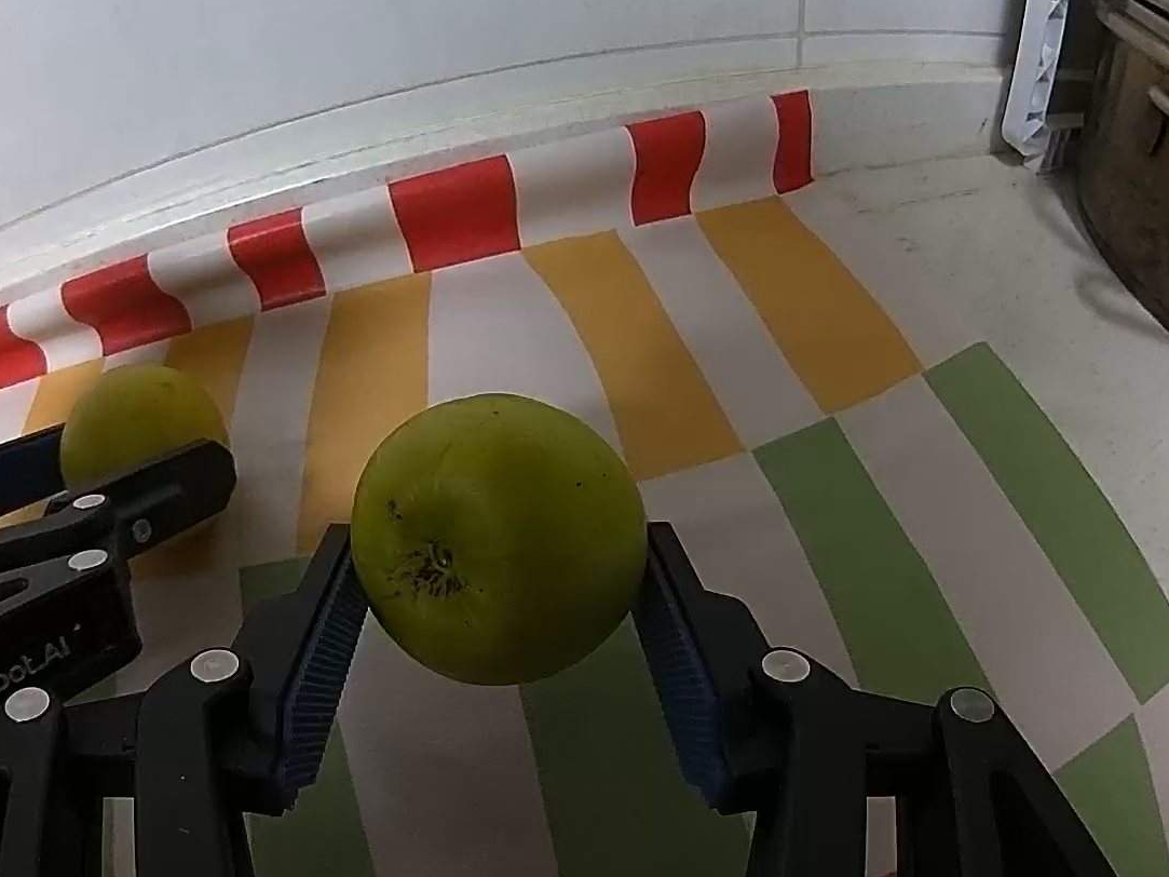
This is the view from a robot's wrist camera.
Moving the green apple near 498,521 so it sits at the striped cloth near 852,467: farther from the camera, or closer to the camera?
farther
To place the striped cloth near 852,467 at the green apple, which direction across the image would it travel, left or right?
left
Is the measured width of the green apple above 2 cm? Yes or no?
yes
